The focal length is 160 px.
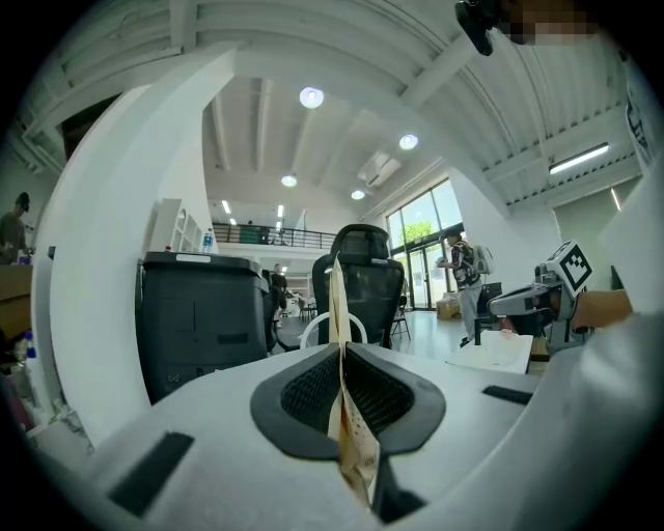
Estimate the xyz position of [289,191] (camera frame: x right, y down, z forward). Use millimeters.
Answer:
(-1715, -2780, 5421)

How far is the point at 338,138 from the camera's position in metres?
3.92

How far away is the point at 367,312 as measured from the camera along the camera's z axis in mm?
699

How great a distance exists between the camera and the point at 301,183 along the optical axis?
217.26 inches

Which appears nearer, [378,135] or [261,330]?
[261,330]

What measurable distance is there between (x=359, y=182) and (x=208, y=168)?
5.53 meters

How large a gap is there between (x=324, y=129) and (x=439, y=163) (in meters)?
3.58

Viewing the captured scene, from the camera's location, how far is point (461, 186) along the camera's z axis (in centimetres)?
340.0

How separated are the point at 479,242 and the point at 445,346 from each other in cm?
294.1

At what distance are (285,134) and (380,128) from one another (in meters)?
2.74

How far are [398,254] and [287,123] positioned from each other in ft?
19.45

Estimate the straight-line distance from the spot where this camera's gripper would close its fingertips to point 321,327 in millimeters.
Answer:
503

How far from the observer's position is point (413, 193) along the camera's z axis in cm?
491.0

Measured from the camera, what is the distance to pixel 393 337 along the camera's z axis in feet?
8.71

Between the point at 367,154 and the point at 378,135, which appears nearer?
the point at 378,135

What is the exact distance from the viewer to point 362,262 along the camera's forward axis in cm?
61.9

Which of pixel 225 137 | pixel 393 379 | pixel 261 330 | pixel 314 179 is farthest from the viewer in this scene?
pixel 314 179

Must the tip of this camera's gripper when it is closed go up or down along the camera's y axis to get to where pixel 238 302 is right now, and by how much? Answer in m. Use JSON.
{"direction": "down", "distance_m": 0.097}

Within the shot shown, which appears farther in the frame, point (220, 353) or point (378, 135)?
point (378, 135)

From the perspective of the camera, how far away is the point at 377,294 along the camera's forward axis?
711mm

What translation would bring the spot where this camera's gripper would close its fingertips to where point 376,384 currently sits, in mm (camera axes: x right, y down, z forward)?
(14, 13, -36)

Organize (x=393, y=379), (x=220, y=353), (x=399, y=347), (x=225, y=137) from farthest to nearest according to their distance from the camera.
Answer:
(x=225, y=137) → (x=399, y=347) → (x=220, y=353) → (x=393, y=379)

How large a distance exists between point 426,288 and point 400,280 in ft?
16.64

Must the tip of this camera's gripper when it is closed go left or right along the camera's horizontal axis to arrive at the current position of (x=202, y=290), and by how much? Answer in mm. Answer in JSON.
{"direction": "left", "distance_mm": 511}

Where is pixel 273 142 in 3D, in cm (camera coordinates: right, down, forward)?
(-193.7, -382.1, 393.7)

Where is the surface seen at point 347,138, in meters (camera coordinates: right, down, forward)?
(0.333, -3.779, 3.897)

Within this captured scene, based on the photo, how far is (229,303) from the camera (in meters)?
0.54
